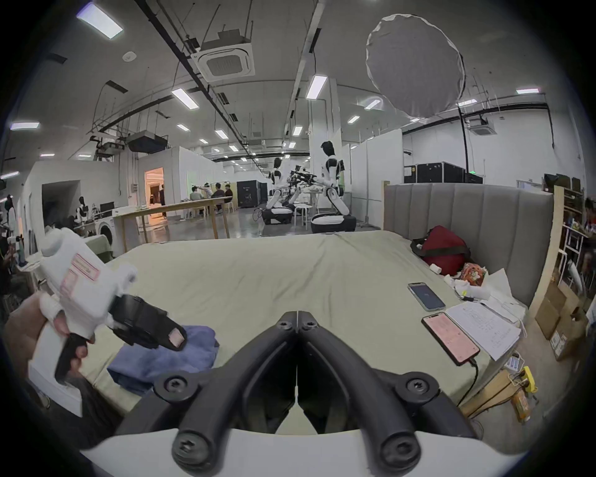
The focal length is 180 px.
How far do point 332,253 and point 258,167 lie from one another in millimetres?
7530

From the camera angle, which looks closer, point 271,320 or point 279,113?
point 271,320

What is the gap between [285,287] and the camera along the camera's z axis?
538 millimetres

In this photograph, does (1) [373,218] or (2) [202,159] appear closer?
(1) [373,218]

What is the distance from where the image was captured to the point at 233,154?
725.3 centimetres

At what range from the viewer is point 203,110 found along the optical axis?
5.32m

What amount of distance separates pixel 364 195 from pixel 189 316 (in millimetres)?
3658

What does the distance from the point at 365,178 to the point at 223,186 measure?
563.9 cm

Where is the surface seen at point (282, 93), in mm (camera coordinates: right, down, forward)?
(-594, -5683, 5373)

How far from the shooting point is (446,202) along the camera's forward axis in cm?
60.5

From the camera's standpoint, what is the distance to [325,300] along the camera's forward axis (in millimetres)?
460

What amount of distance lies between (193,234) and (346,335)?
445.9 cm

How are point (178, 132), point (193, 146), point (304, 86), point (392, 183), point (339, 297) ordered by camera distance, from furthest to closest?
point (193, 146) → point (178, 132) → point (304, 86) → point (392, 183) → point (339, 297)

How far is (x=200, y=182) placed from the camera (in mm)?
6616

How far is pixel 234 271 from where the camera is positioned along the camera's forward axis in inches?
25.79

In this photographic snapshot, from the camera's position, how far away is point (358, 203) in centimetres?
370.9

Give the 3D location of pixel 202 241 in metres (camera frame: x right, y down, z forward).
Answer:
(-0.682, 0.021, 1.137)

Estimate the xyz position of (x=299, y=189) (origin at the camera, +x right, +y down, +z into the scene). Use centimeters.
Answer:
(3.8, -141.9, 496.2)

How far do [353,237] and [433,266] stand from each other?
1.888 feet

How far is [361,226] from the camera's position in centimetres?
341.8

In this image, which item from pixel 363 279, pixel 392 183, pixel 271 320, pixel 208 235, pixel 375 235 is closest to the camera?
pixel 271 320

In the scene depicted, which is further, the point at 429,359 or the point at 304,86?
the point at 304,86

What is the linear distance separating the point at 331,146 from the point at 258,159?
5782mm
